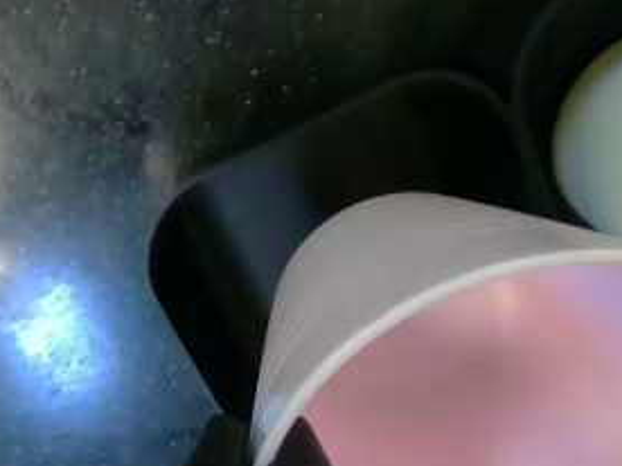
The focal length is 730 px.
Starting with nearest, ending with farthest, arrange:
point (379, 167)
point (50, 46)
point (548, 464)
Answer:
point (548, 464) → point (50, 46) → point (379, 167)

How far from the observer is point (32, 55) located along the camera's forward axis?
0.586 ft

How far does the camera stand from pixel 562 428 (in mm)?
137

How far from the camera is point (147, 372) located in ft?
0.690

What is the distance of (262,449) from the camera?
8.2 centimetres

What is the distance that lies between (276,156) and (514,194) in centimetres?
7.2

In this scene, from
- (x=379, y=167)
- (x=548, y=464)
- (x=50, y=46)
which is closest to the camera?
(x=548, y=464)

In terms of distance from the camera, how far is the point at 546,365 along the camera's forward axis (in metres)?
0.143

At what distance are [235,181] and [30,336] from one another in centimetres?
7.3

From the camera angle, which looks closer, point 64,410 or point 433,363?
point 433,363

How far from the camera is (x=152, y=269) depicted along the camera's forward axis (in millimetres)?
202

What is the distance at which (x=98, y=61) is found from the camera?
184 mm

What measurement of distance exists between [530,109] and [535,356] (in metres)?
0.094

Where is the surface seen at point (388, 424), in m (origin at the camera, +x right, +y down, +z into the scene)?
(0.015, 0.039, 0.150)

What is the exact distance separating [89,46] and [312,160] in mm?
67

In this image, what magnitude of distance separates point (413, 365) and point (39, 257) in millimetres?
105

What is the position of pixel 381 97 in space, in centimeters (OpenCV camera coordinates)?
(1.9, -3.7, 20.6)

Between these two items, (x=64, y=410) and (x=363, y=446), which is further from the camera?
(x=64, y=410)

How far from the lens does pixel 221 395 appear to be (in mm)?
218

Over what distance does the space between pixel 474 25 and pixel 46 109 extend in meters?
0.118

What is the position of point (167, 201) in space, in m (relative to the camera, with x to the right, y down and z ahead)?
(-0.040, -0.009, 0.198)

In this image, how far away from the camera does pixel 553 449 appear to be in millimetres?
137

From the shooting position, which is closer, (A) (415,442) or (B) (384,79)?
(A) (415,442)
